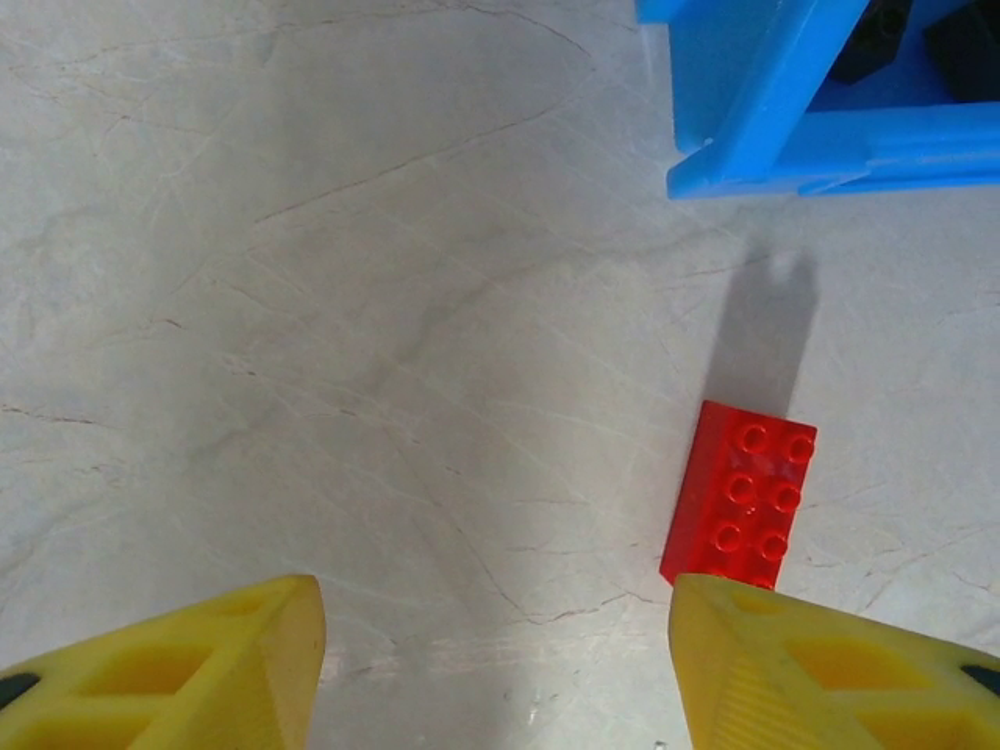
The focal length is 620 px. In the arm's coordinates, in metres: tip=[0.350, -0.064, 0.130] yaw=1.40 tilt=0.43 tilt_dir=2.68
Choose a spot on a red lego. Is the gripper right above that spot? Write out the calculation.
Red lego: pixel (738, 492)
Where the gripper would land: (450, 469)
Gap right in the image ≈ 0.089 m
Gap up in the image ≈ -0.006 m
Image right, in the arm's axes = (cos(yaw), sin(yaw)) = (cos(1.40), sin(1.40)) = (0.170, 0.985)
Image up, in the arm's axes = (-sin(yaw), cos(yaw)) = (-0.985, 0.170)
Move = gap right × image right + gap up × image up = 0.089 × (0.170, 0.985) + (-0.006) × (-0.985, 0.170) = (0.021, 0.087) m
Goal = tip + move = (0.350, -0.064) + (0.021, 0.087) = (0.371, 0.023) m
Length of the move = √(0.021² + 0.087²) = 0.089 m
Lined up (within 0.02 m)? 0.089 ≥ 0.02, so no
